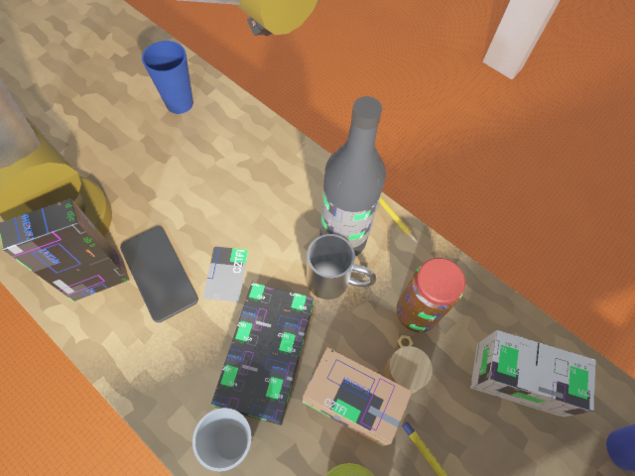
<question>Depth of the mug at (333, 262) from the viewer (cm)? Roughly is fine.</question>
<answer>The mug at (333, 262) sits about 72 cm away.</answer>
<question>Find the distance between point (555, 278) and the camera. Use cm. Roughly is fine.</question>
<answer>Its depth is about 153 cm.</answer>
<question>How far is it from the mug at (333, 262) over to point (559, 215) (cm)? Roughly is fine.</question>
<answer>Roughly 123 cm in a straight line.</answer>
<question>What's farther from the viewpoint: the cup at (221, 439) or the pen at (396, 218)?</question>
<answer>Farther: the pen</answer>
